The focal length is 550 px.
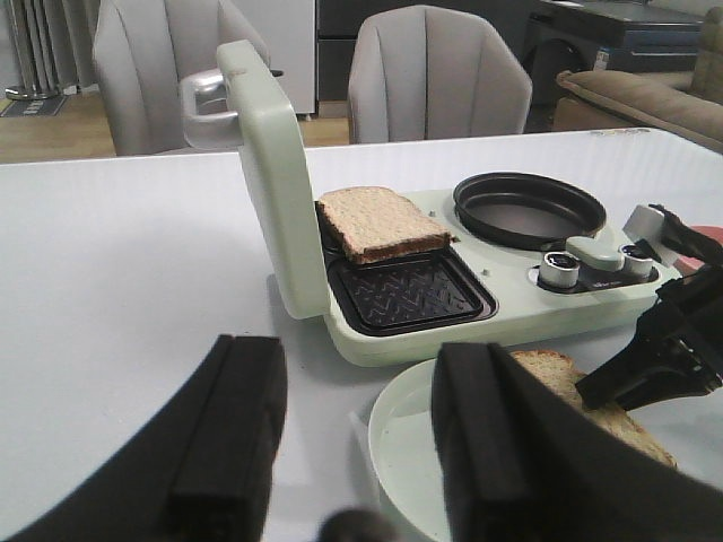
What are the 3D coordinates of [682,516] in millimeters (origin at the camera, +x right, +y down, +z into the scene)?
(35, 30, 61)

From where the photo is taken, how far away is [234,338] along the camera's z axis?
0.101 metres

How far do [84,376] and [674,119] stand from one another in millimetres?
1644

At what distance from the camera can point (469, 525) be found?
8.4 cm

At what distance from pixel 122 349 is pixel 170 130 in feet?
4.350

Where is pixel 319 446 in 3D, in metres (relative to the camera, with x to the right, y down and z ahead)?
(-0.032, 0.150, 0.416)

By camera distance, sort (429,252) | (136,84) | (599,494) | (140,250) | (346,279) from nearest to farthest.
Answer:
(599,494)
(346,279)
(429,252)
(140,250)
(136,84)

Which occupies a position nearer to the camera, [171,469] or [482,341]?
[171,469]

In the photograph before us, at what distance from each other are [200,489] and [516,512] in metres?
0.044

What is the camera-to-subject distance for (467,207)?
643 mm

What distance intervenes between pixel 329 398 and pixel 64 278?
0.325 m

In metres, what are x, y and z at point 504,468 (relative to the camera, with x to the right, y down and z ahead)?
(0.021, 0.033, 0.083)

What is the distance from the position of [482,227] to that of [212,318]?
287 millimetres

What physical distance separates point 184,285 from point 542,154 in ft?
2.223

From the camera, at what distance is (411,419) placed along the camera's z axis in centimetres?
43.5

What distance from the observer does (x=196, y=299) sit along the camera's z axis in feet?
1.848

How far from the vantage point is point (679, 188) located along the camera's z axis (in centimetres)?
88.0

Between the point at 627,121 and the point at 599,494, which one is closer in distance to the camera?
the point at 599,494

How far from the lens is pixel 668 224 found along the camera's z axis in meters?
0.391

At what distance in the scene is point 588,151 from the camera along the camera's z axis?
100.3cm

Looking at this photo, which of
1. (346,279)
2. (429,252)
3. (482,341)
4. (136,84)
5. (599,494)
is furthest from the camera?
(136,84)

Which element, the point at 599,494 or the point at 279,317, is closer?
the point at 599,494

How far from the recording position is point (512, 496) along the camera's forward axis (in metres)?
0.079
